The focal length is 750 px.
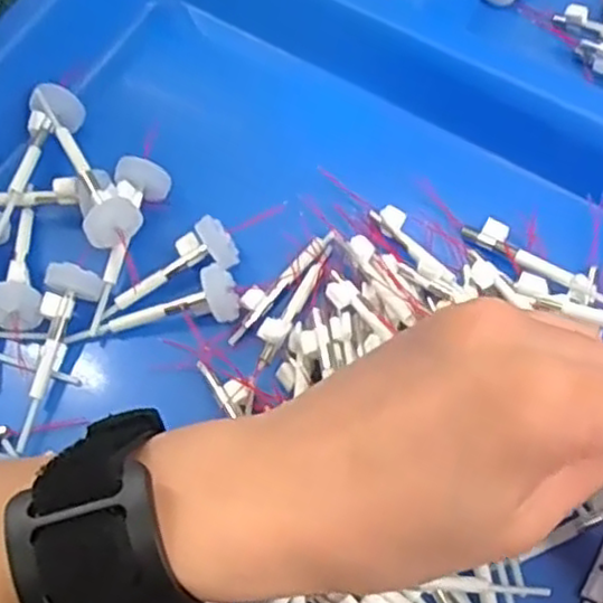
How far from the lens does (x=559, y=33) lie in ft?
1.135

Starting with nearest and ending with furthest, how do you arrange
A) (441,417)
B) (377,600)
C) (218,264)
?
1. (441,417)
2. (377,600)
3. (218,264)

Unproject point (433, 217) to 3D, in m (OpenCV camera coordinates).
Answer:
(0.050, -0.030, 0.289)

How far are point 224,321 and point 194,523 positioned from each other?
11.3 cm

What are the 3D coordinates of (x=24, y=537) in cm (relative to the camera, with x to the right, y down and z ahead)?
(-6.4, 5.5, 16.9)

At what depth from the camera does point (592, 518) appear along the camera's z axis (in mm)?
239

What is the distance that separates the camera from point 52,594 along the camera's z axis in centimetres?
16.5

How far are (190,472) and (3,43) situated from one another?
0.214m

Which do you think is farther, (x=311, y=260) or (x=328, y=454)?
(x=311, y=260)

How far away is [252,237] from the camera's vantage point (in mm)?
294

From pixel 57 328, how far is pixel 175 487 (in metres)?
0.121

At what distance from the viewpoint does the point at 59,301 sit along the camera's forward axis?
0.283 metres

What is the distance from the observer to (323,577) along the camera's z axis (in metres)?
0.173

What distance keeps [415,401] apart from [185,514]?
62 mm

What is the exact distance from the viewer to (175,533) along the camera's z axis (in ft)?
0.567

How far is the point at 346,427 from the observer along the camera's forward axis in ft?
0.587

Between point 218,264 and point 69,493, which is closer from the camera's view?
point 69,493

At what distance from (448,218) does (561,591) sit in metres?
0.140

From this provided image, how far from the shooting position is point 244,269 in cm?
29.1

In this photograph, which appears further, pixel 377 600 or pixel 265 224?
pixel 265 224

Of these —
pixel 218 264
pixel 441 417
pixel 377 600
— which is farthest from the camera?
pixel 218 264

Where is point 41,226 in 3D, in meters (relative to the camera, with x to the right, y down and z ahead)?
(-0.104, -0.029, 0.311)

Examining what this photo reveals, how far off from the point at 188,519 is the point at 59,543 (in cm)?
3.0
